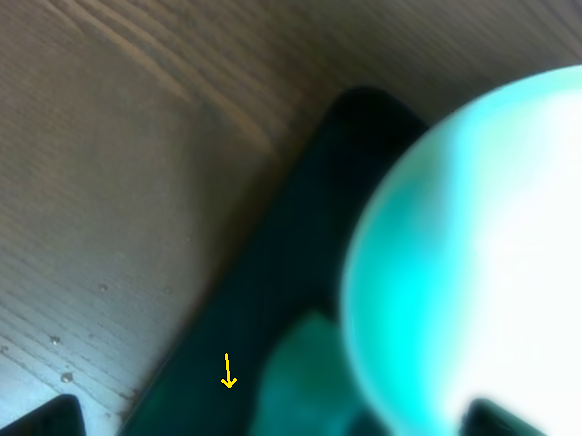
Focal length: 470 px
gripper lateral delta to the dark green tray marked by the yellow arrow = 2.5 cm left
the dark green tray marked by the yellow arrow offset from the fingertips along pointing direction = 14.1 cm
